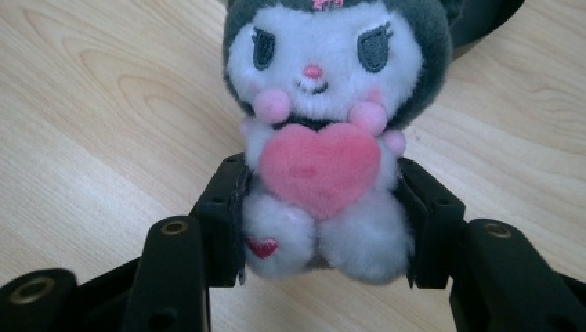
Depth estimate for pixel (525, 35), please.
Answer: 19.9 cm.
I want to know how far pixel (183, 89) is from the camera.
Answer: 18.5 cm.
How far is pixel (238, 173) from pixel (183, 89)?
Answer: 12.3 cm.
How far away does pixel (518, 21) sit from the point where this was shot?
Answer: 20.0 cm.
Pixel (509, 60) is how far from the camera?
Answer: 19.6 cm.
